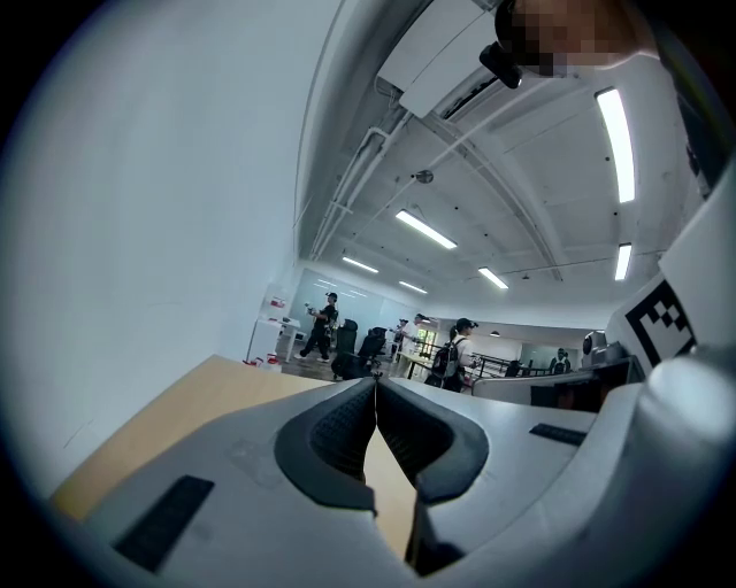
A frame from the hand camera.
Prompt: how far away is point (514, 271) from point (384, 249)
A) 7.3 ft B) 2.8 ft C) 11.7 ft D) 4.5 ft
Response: C)

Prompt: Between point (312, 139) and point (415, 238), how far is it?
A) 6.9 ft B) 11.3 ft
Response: B)

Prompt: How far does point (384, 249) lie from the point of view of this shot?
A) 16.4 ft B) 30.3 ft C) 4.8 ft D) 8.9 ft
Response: A)

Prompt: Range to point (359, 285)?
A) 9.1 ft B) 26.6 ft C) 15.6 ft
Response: C)

